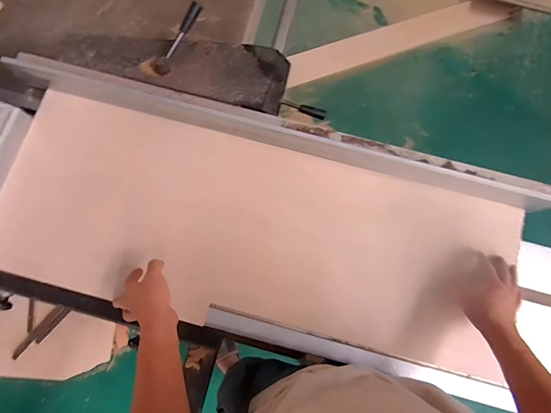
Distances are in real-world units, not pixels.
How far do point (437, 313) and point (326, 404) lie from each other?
375 millimetres

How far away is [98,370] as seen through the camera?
1.261m

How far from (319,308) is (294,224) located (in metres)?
0.179

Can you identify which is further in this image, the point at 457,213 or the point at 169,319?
the point at 457,213

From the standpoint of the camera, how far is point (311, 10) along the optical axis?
6.301 feet

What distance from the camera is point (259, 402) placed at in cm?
51.4

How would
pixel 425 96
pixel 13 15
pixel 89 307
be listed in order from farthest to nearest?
pixel 425 96 → pixel 13 15 → pixel 89 307

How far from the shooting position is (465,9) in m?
1.854

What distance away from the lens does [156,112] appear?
2.185 feet

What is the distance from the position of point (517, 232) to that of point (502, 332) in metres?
0.239

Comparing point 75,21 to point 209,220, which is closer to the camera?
point 209,220

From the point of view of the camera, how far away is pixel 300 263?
683 millimetres

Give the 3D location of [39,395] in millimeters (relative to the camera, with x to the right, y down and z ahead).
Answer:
(-934, 749, 1202)

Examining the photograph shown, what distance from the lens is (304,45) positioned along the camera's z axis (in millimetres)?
2034

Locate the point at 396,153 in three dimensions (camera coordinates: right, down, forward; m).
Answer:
(0.246, -0.109, 0.683)

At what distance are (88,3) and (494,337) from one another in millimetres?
1107

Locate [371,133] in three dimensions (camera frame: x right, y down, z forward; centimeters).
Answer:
(48.2, -36.9, 168.3)

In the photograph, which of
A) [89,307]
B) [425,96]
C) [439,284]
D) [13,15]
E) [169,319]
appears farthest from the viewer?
[425,96]

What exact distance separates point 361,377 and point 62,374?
131.5 centimetres

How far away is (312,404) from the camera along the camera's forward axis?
0.393m

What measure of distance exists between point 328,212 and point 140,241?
39.7cm

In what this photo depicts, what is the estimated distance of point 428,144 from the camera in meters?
1.872

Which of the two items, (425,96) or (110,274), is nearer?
(110,274)
